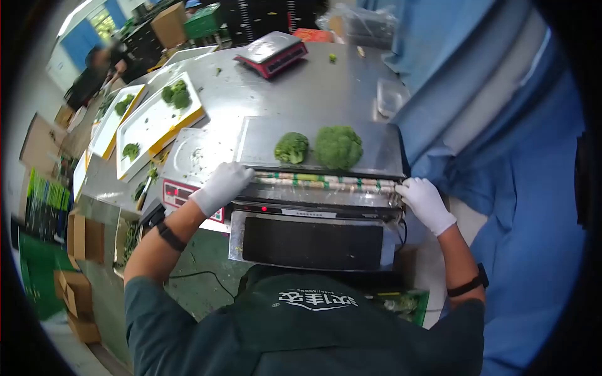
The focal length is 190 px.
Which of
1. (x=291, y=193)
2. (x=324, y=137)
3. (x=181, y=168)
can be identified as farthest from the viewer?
(x=181, y=168)

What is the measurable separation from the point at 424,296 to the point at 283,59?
1.314 metres

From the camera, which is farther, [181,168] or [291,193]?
[181,168]

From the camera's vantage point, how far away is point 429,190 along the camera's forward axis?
372mm

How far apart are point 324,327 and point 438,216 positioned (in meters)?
0.336

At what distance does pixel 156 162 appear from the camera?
2.452 feet

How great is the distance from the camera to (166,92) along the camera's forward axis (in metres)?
0.802

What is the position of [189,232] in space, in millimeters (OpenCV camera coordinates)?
(-220, 105, 340)

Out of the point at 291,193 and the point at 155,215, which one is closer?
the point at 155,215

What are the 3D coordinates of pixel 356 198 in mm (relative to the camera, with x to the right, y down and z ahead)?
(151, 43, 472)

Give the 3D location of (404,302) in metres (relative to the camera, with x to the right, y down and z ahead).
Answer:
(0.491, 0.554, 0.651)

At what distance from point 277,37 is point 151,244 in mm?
1041

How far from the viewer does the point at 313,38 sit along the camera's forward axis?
1183mm

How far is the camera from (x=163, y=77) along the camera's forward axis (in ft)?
3.391

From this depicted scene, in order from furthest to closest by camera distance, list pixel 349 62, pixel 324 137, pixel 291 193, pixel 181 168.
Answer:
pixel 349 62 > pixel 181 168 > pixel 291 193 > pixel 324 137

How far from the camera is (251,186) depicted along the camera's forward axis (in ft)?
1.709

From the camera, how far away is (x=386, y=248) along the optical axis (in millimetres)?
486

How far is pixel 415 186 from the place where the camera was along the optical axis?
39.4cm

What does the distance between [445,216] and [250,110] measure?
81.9 cm

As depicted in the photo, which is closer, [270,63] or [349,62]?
[270,63]

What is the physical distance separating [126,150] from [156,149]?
0.203 meters

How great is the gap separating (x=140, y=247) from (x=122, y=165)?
0.808 meters

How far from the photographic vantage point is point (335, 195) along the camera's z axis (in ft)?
1.562
